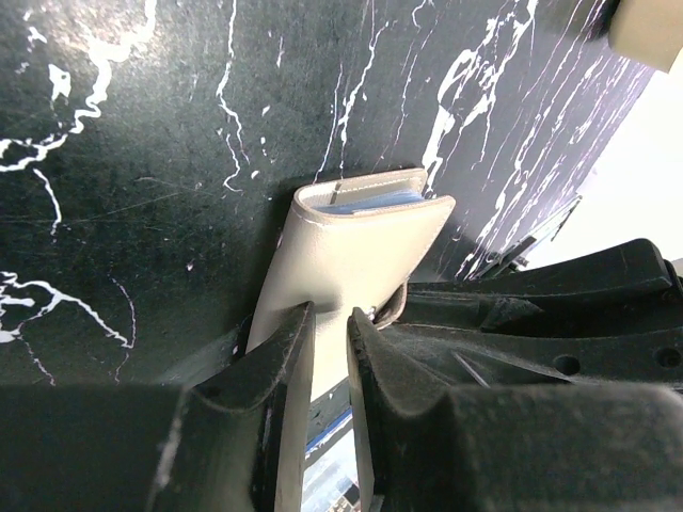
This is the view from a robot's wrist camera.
As far as I can tell, the point at 28,126 is 6.4 cm from the camera.
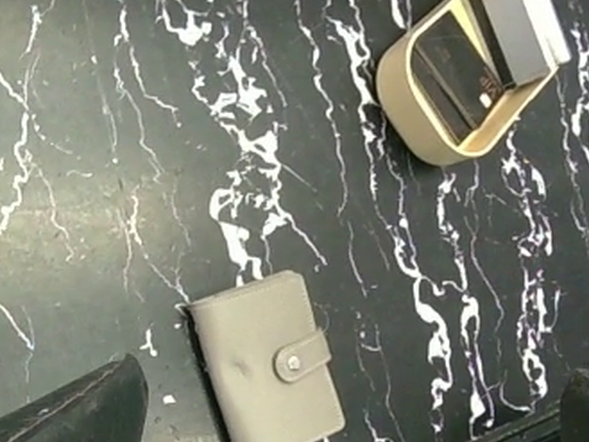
As far as I can tell, the point at 185,83 is 44.9 cm from the camera.
